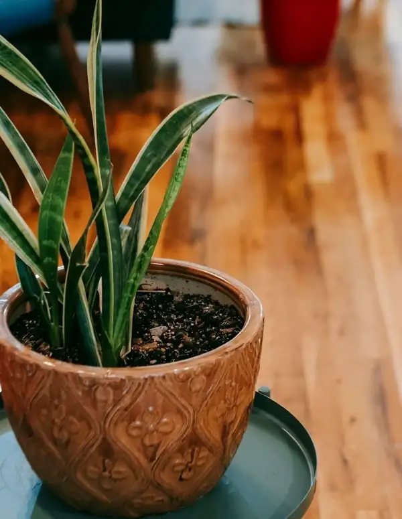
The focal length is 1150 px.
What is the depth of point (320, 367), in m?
1.733
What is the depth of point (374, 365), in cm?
174.1
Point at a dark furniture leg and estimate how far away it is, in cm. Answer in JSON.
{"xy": [144, 65], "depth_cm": 318.8}
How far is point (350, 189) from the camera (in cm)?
247.7
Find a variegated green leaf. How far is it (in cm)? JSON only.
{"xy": [149, 250], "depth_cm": 97.0}
